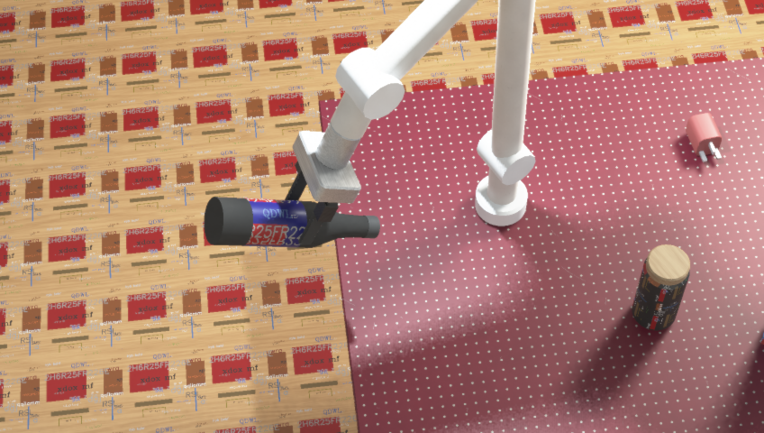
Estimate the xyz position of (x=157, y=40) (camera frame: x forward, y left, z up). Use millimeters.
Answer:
(3165, 499, 391)

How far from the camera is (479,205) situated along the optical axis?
2078mm

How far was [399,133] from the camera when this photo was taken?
86.21 inches

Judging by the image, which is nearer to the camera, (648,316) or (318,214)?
(318,214)

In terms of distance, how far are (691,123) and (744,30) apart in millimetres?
1110

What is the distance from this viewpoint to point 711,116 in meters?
2.15

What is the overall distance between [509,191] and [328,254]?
860mm

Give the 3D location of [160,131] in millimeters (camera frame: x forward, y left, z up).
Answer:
(3023, 469, 180)

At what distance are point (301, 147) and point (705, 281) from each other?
2.134 feet

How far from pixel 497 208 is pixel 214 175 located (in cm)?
103.1

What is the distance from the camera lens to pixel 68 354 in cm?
272.5

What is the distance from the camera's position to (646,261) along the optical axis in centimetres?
191.1

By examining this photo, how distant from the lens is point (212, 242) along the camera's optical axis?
177.1cm

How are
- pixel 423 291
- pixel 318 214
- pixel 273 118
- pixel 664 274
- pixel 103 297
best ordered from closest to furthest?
pixel 318 214, pixel 664 274, pixel 423 291, pixel 103 297, pixel 273 118

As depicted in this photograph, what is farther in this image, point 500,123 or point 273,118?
point 273,118

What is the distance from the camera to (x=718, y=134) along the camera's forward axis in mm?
2130

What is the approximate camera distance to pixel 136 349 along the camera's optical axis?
8.958 ft
